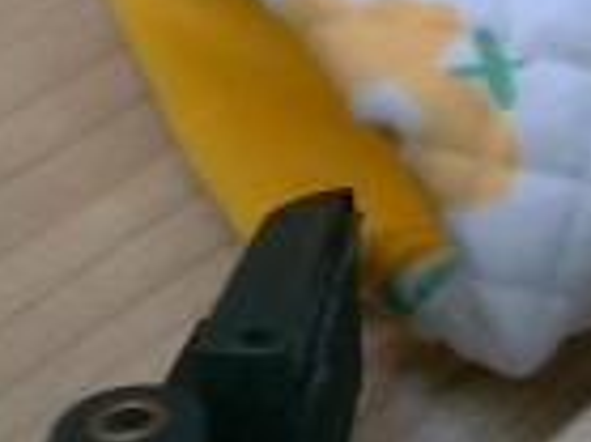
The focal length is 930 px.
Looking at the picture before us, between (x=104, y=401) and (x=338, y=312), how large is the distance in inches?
0.88

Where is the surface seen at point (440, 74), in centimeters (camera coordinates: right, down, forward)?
(1.3, -1.3, 8.2)

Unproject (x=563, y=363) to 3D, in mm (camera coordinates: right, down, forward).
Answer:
(35, 19, 117)

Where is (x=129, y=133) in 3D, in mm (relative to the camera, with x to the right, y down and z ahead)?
(-24, -13, 144)

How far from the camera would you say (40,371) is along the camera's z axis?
12.9 cm

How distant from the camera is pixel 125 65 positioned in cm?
15.0

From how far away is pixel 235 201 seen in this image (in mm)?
116

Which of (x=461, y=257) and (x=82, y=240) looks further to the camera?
(x=82, y=240)

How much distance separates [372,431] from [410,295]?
2.9cm

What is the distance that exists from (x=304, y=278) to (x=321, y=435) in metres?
0.014

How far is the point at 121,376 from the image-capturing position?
0.127 m

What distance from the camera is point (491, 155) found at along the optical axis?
0.082m

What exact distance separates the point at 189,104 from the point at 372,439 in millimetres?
49

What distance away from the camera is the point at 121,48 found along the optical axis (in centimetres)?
15.2

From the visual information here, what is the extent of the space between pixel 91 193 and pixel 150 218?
10 mm

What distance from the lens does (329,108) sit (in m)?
0.115

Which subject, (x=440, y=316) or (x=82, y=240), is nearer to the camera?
(x=440, y=316)

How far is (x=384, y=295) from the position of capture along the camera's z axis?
0.326ft

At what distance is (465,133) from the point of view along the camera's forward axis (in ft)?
0.268

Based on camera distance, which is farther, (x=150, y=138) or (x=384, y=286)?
(x=150, y=138)
